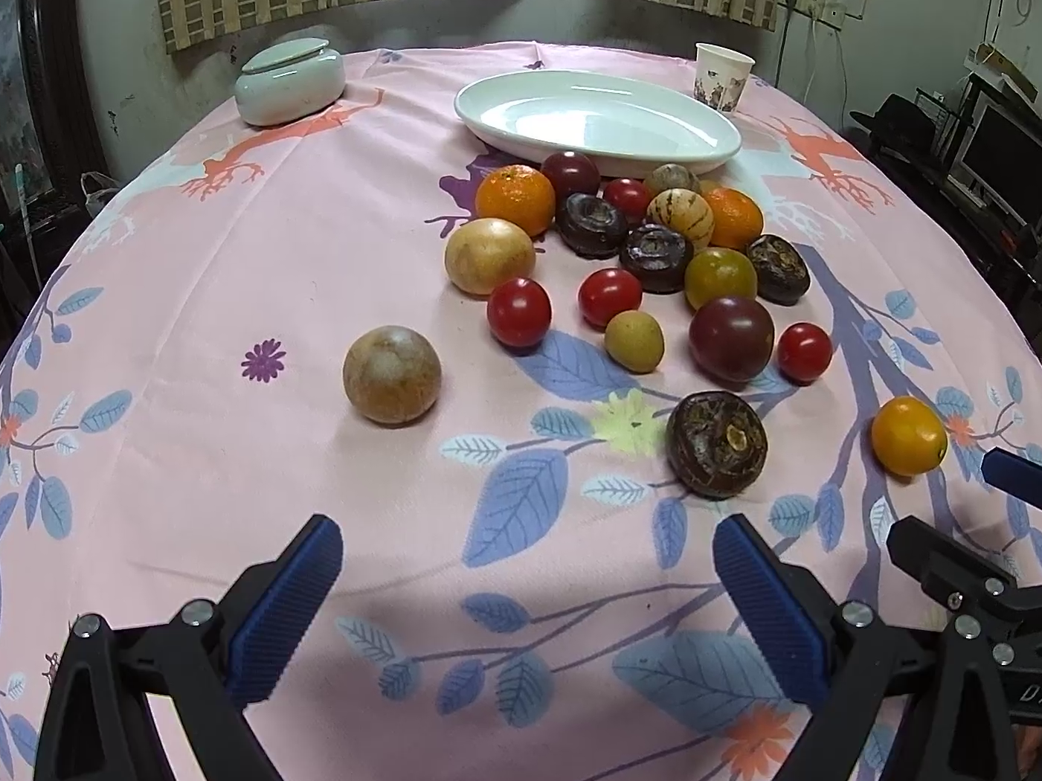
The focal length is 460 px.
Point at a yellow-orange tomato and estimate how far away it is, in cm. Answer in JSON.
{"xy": [907, 433], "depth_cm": 15.5}
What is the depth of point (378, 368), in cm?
16.5
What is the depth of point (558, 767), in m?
0.105
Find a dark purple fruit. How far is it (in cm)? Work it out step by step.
Position in the image: (590, 225)
Endpoints: (556, 212), (622, 240)
Span in the image = sqrt((622 - 556)^2 + (240 - 212)^2) = 72 px
Real span: about 4.1 cm
Depth = focal length * real span / span in the image = 460 * 4.1 / 72 = 26.2 cm
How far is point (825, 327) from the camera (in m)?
0.232
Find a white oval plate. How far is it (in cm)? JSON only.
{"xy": [635, 127], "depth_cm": 38.1}
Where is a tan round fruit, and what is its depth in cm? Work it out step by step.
Position in the image: (486, 255)
Endpoints: (447, 273), (527, 235)
Span in the image = sqrt((527 - 447)^2 + (273 - 235)^2) = 89 px
Real span: about 4.5 cm
Depth = focal length * real span / span in the image = 460 * 4.5 / 89 = 23.3 cm
